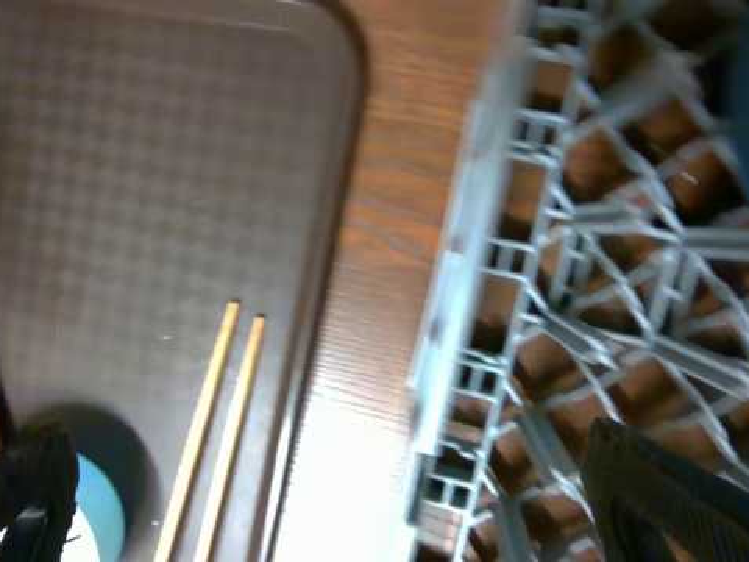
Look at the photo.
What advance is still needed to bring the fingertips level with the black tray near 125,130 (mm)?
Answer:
around 250 mm
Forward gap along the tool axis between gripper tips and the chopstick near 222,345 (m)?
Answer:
around 0.195 m
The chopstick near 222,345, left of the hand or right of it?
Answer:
left
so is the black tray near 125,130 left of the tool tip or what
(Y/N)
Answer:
Y
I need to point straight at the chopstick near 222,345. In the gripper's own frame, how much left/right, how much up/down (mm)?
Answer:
left by 70 mm, then down by 97 mm
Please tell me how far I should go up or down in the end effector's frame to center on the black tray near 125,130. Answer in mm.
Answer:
up by 25 mm
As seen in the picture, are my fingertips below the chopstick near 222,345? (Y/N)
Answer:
Y
